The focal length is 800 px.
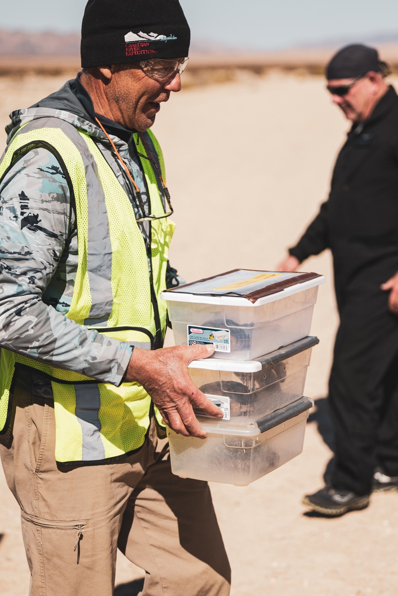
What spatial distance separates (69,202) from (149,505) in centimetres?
97

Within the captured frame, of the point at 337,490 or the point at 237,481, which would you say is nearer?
the point at 237,481

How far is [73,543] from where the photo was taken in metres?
2.09

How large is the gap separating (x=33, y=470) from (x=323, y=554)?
230 cm

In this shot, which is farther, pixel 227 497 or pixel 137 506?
pixel 227 497

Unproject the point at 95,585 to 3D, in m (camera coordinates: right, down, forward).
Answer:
(-0.27, 0.75, 2.13)

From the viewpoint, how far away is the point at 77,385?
2057 millimetres

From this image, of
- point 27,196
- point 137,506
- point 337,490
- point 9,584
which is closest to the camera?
point 27,196

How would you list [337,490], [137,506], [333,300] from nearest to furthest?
1. [137,506]
2. [337,490]
3. [333,300]

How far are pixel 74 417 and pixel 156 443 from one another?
14.3 inches

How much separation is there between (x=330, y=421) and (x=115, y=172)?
13.2ft

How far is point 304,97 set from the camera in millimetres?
21800

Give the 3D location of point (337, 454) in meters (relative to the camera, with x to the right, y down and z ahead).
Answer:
(0.74, 0.84, 4.35)

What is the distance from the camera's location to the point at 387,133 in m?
4.20

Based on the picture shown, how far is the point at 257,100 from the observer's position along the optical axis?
21981 mm

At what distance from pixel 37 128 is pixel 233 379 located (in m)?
0.79

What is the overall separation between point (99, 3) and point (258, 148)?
14990 mm

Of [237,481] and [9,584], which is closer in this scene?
[237,481]

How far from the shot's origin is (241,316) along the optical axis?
6.58 feet

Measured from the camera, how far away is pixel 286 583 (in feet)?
12.2

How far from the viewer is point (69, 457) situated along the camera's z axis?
2.05 m

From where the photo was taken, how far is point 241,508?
4.53 meters

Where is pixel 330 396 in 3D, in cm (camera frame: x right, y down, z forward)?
(72, 53, 441)
